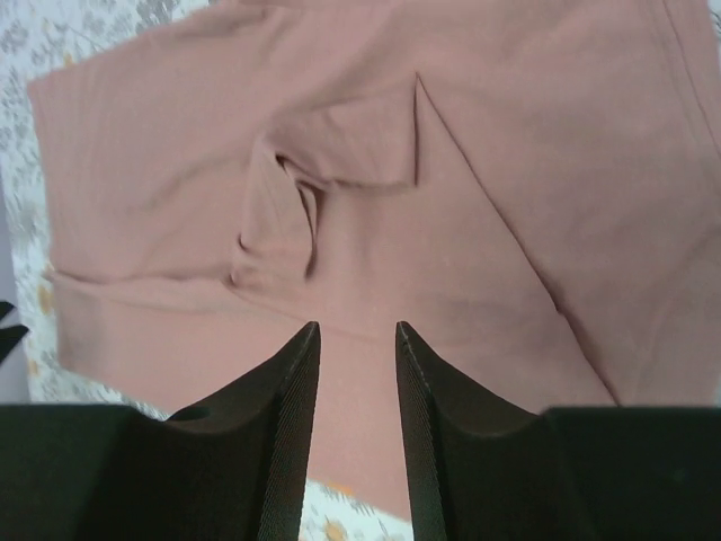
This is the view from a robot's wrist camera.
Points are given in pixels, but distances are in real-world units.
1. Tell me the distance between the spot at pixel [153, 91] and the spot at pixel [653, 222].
0.36 metres
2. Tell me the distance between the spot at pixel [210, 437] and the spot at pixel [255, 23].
0.29 metres
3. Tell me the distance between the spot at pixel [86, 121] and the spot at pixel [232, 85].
0.24 metres
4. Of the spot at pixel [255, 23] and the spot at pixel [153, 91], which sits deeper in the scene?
the spot at pixel [153, 91]
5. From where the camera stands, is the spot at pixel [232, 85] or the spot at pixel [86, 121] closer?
the spot at pixel [232, 85]
